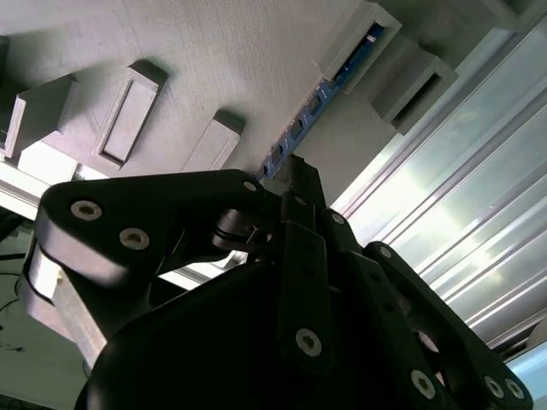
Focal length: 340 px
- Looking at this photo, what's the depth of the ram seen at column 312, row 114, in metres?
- Roughly 0.161 m from the viewpoint.
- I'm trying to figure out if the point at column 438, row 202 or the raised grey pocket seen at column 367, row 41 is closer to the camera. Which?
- The raised grey pocket seen at column 367, row 41, by the look of it.
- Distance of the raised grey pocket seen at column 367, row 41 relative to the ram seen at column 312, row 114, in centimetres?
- 3.9 cm or so.
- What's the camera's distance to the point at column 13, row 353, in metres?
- It's about 1.537 m away.
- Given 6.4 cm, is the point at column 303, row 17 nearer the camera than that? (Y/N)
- N
